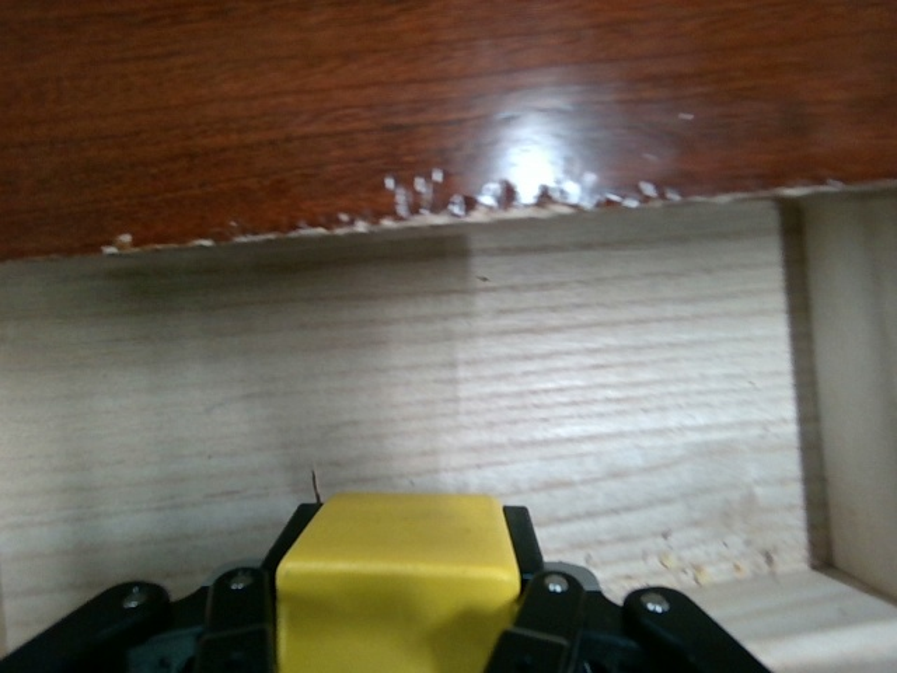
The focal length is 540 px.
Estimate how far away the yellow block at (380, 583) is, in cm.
10.7
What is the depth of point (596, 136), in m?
0.114
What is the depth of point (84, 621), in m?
0.102
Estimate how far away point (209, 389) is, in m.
0.189
